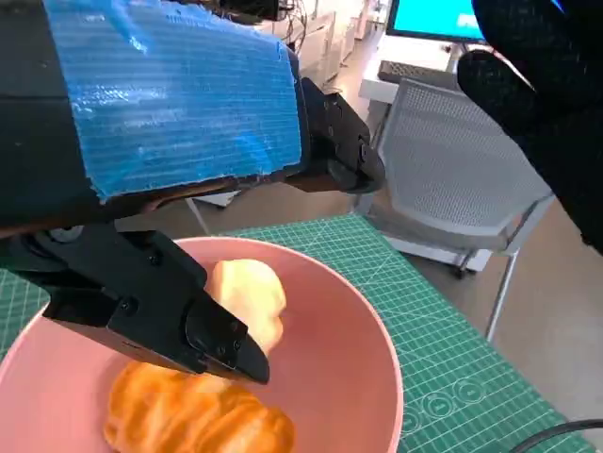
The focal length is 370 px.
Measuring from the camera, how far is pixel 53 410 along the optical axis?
17.6 cm

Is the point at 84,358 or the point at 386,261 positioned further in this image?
the point at 386,261

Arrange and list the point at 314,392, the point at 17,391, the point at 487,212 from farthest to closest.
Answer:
1. the point at 487,212
2. the point at 314,392
3. the point at 17,391

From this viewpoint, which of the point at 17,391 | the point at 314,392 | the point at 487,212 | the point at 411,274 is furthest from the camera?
the point at 487,212

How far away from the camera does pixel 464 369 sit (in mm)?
322

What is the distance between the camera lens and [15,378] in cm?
15.9

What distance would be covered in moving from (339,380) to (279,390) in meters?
0.049

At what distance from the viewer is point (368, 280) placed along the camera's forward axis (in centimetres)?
40.5

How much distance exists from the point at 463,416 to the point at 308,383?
0.130 metres

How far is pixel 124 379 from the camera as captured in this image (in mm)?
198

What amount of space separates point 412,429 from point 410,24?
106.3 cm

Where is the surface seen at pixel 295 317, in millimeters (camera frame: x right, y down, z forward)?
(-4, 66, 277)

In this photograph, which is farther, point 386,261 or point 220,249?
point 386,261

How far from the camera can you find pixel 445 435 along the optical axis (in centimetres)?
27.0

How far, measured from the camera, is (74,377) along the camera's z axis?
0.194 meters

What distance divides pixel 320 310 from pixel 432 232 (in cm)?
90.4

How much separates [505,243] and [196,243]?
1029mm

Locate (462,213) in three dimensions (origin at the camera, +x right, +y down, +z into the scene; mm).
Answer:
(438, -41, 996)

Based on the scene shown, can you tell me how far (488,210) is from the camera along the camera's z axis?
971mm

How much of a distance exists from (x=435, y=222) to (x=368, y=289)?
70.9cm

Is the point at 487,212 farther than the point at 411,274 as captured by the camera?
Yes

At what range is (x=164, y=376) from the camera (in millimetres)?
201

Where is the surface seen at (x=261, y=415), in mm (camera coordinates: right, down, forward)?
(-21, 101, 200)
